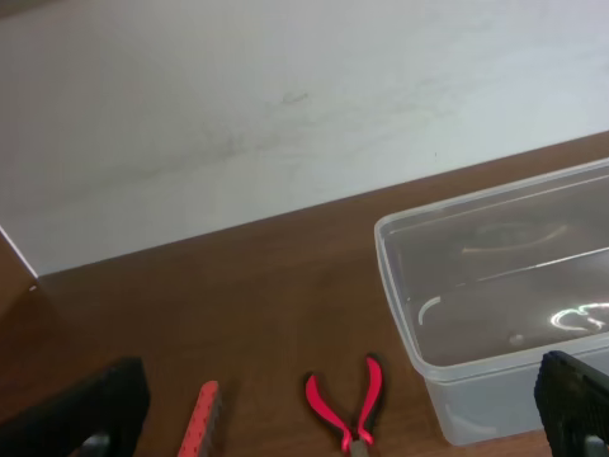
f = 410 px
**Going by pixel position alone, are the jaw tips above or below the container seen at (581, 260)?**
Below.

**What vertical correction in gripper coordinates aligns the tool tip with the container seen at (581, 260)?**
Down by 139 mm.

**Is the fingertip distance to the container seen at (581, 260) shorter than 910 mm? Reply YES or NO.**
YES.

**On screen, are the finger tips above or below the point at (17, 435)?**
Above.

